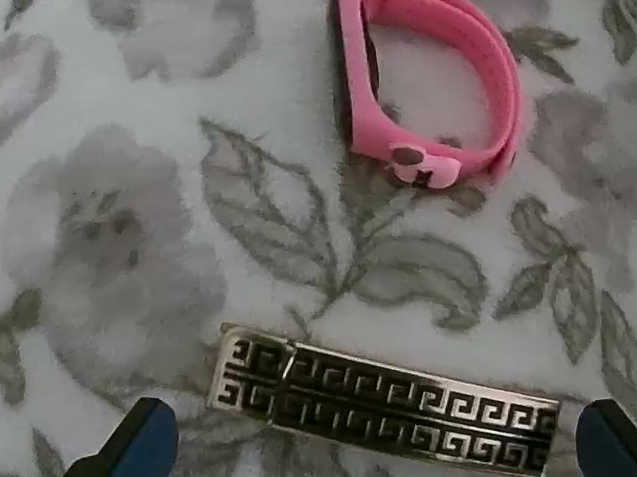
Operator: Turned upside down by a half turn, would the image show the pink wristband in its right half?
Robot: no
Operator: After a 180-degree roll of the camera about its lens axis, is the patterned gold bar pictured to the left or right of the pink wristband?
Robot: right
